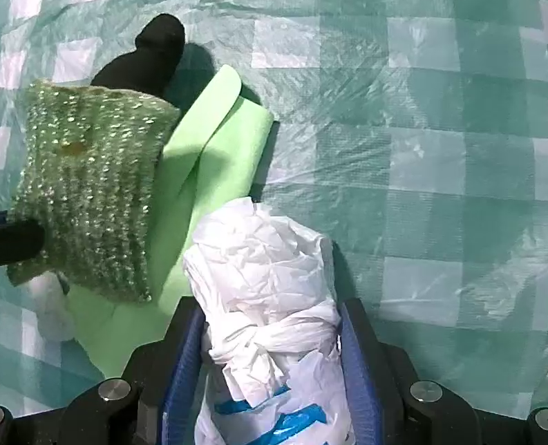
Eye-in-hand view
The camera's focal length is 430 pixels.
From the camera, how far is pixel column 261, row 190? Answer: Pixel column 261, row 190 sits about 20.2cm away.
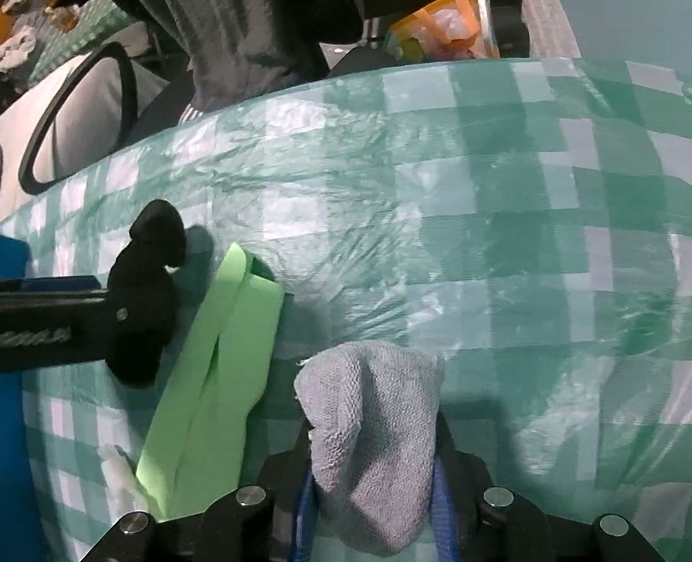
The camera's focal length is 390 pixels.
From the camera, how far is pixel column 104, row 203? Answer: Pixel column 104, row 203 sits about 24.9cm away.
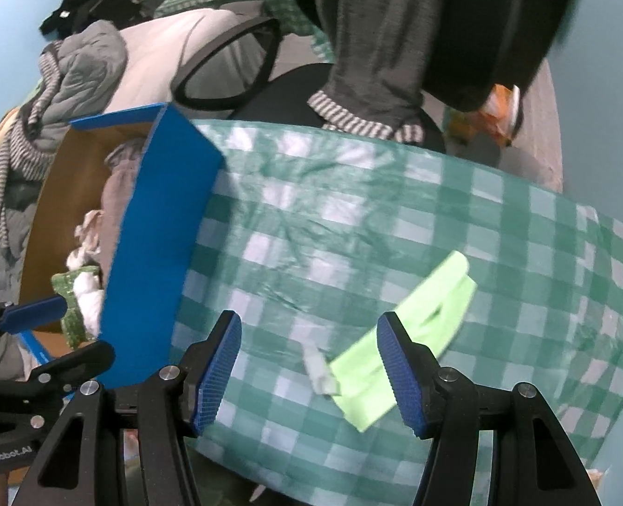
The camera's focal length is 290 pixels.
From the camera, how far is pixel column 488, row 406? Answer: Pixel column 488, row 406 sits about 6.4cm away.
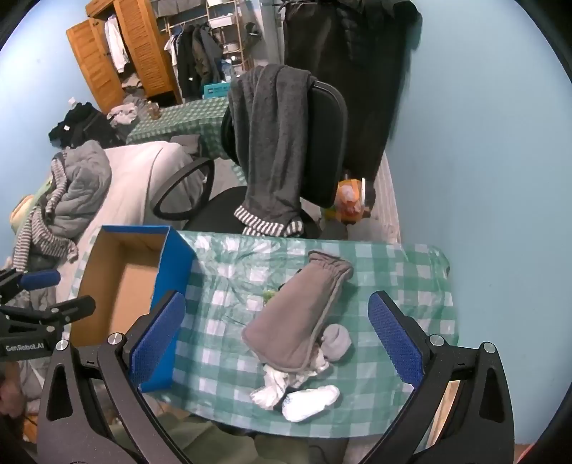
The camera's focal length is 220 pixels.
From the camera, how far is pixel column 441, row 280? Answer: Pixel column 441, row 280 sits about 36.0cm away.
